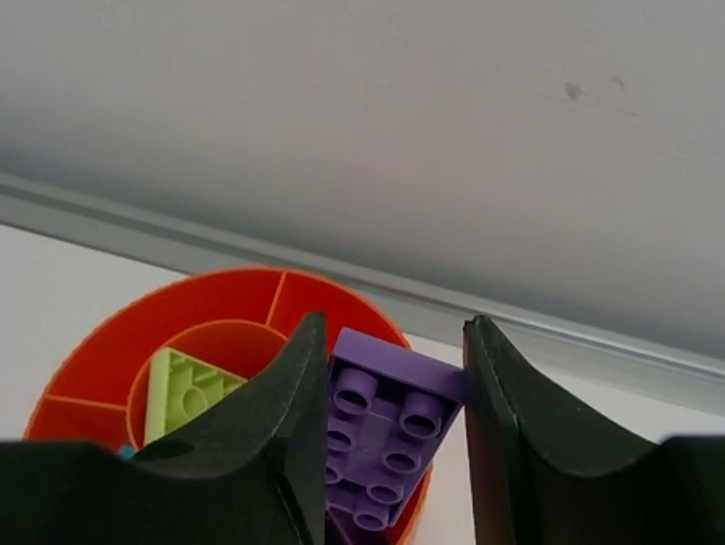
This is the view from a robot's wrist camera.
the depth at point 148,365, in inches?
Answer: That's 8.9 inches.
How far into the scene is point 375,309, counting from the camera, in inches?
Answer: Somewhere near 10.7 inches.
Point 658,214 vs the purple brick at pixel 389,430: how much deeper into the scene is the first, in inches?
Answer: 7.3 inches, approximately.
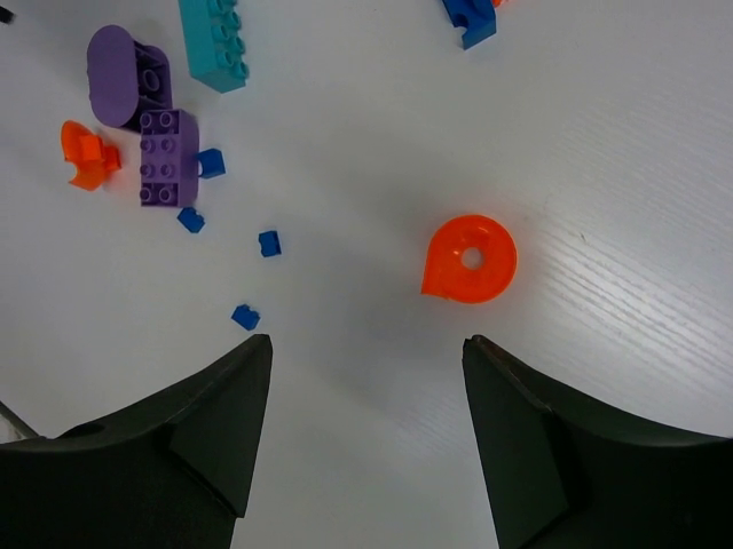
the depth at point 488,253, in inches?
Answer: That's 9.7 inches.
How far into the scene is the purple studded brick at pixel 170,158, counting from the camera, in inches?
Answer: Somewhere near 11.4 inches.
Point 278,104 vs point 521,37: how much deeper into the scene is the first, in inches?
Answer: 1.7 inches, approximately.
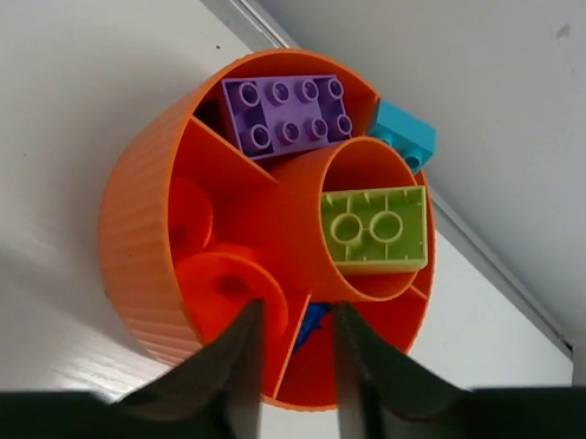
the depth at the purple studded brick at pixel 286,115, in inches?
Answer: That's 7.5 inches.
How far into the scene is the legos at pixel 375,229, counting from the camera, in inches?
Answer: Somewhere near 7.4 inches.
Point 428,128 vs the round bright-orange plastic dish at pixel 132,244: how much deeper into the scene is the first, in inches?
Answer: 2.2 inches, approximately.
